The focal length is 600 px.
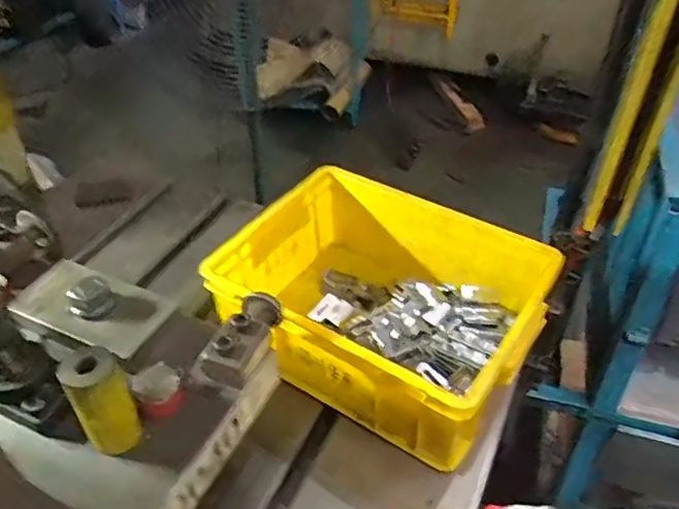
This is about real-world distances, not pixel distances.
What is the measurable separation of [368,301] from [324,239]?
15.4cm

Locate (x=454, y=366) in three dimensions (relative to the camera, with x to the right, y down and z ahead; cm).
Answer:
(12.0, 11.7, 62.5)

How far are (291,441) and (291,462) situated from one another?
24 mm

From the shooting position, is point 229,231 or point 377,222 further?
point 229,231

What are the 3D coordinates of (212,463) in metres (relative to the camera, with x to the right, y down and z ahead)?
(-0.113, 0.185, 0.529)

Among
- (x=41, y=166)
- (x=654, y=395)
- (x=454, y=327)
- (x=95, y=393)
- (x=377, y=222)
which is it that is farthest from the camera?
(x=41, y=166)

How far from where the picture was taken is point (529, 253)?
0.70 m

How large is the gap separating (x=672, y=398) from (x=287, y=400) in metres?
0.72

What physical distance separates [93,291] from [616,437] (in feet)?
2.88

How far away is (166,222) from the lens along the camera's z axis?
3.099 feet

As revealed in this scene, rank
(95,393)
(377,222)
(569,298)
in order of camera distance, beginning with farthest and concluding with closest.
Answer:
(569,298)
(377,222)
(95,393)

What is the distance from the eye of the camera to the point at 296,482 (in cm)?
64.8

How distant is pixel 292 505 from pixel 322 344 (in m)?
0.17

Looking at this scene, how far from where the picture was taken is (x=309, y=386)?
0.70 metres

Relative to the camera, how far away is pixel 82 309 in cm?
58.5

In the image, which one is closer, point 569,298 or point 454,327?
point 454,327

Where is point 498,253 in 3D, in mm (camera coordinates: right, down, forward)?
(195, -1, 734)

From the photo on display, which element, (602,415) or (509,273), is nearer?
(509,273)

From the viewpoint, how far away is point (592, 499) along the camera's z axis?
1143 mm

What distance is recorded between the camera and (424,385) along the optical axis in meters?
0.56

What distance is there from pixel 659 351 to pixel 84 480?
1055mm

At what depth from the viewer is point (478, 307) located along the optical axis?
2.320 feet

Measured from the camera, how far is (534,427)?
163.6 cm
